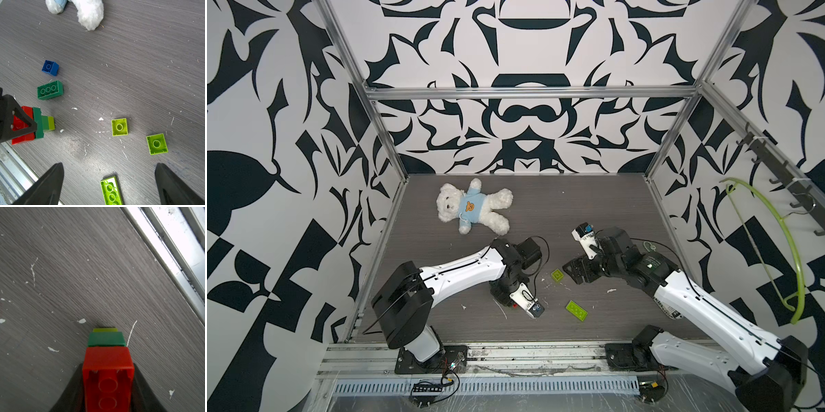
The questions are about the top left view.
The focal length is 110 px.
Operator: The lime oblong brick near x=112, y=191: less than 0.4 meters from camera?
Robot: yes
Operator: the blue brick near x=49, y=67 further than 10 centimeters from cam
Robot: yes
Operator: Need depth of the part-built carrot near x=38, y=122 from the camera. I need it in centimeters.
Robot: 26 centimeters
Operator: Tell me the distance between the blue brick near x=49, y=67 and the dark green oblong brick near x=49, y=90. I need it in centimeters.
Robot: 6 centimeters
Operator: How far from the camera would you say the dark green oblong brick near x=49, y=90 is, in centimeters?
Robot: 31 centimeters
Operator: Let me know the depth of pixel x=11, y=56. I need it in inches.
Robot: 16 inches
